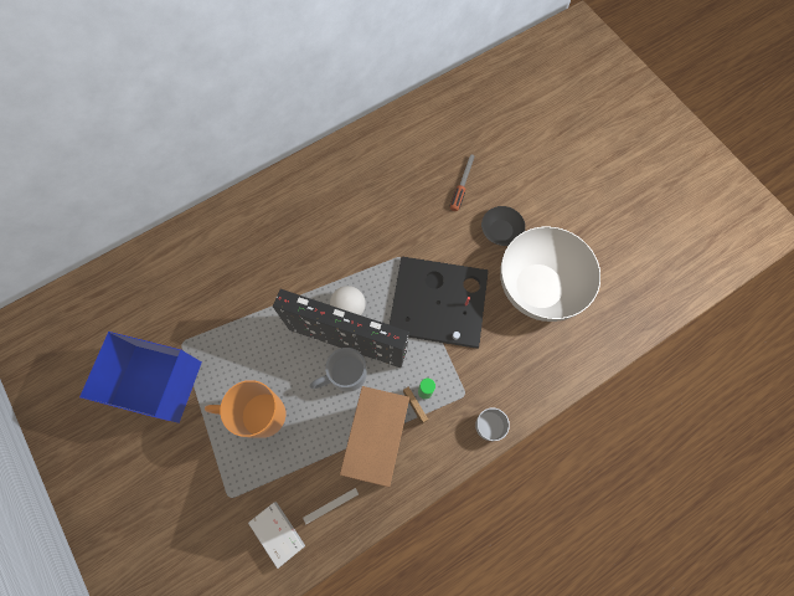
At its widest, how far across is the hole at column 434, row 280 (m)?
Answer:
0.037
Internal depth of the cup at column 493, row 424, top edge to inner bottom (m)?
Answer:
0.033
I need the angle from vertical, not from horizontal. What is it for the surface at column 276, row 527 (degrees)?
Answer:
90
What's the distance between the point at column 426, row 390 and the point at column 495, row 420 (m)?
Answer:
0.149
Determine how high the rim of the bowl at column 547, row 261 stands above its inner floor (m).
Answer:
0.078
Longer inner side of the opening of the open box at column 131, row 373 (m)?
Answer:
0.129
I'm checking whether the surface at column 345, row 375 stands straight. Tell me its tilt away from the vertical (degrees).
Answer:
90
